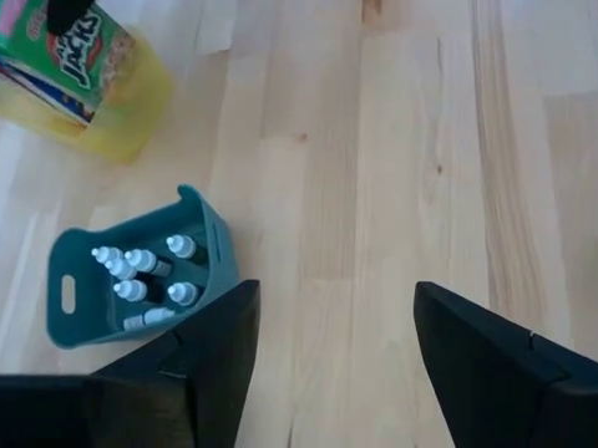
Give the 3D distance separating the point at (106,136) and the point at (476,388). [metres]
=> 0.397
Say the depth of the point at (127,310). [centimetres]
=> 36.3
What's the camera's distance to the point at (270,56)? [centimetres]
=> 40.8
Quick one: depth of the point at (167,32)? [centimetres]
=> 47.3
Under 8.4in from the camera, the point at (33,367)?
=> No
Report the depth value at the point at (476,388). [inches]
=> 3.0
